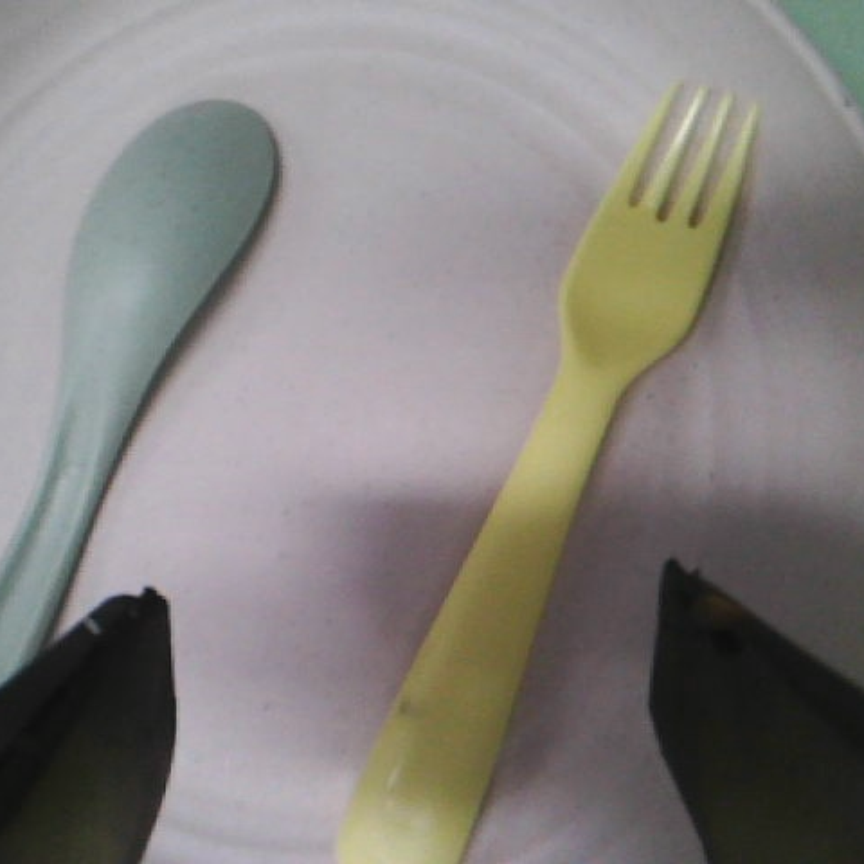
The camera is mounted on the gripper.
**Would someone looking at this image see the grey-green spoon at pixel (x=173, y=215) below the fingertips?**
No.

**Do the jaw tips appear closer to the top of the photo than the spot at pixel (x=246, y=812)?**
Yes.

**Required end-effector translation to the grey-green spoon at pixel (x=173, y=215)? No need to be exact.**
2 in left, then 2 in up, then 3 in forward.

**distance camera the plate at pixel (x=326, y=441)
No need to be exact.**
About 7 in.

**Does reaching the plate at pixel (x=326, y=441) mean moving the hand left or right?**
Left.

